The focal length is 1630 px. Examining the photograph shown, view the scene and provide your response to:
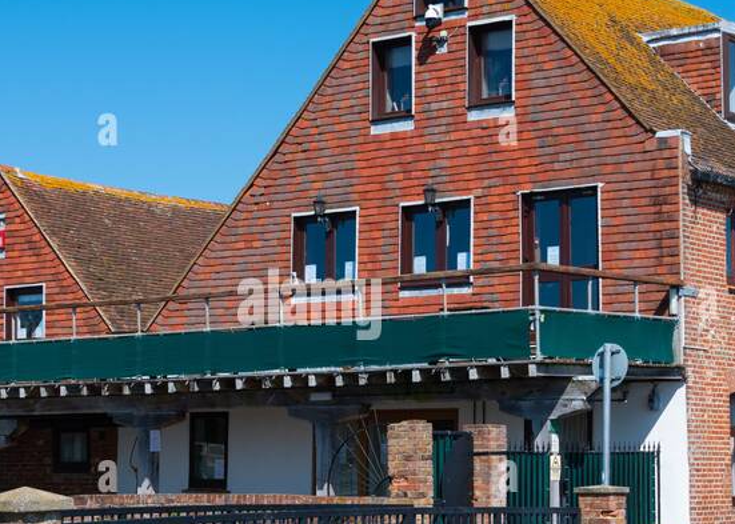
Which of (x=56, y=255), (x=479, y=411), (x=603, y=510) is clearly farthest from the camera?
(x=56, y=255)

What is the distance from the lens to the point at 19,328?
3374 centimetres

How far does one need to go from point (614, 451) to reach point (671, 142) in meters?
4.55

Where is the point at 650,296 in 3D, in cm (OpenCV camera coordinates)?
(408, 51, 2368)

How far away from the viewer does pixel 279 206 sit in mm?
28491

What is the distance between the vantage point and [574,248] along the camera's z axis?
82.3 ft

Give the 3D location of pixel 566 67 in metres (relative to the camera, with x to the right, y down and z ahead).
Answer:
(3.04, -2.98, 25.38)

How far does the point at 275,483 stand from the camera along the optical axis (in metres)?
26.2

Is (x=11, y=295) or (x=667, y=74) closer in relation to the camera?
(x=667, y=74)

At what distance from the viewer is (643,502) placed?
23.0 m

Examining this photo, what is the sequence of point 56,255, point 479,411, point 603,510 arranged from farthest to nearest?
point 56,255, point 479,411, point 603,510

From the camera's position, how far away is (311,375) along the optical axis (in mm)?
23352

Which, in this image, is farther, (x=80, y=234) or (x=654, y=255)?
(x=80, y=234)

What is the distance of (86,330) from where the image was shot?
32300mm

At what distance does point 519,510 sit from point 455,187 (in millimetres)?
11000

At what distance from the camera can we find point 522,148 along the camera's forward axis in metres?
25.7

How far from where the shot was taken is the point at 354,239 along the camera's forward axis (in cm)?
2747

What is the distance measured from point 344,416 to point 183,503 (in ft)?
8.99

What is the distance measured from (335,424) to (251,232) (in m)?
5.31

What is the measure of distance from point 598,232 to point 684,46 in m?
4.96

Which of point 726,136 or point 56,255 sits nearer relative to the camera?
point 726,136

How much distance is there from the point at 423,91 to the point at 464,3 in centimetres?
155

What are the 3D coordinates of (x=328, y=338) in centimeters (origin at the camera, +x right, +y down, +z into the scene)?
(-55, 109, 2325)
